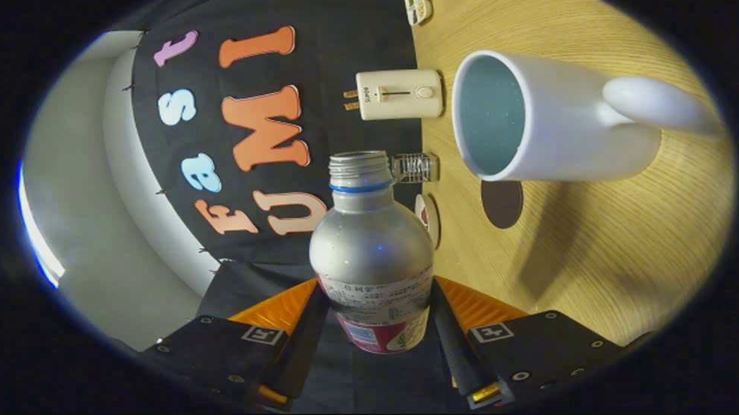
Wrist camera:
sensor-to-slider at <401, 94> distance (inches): 12.5
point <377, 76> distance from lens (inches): 12.0
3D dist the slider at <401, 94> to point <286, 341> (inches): 13.8
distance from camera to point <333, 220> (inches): 4.3
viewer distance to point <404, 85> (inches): 12.2
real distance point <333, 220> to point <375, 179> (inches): 1.1
